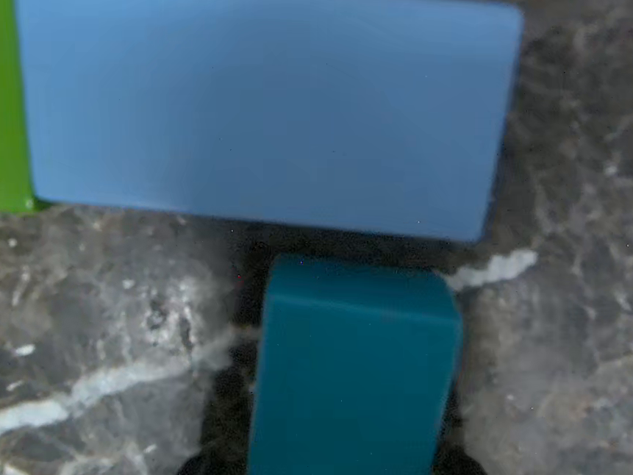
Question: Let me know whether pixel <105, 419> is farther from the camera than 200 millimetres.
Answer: No

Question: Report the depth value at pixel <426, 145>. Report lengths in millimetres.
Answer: 62

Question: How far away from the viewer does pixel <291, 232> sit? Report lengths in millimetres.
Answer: 83

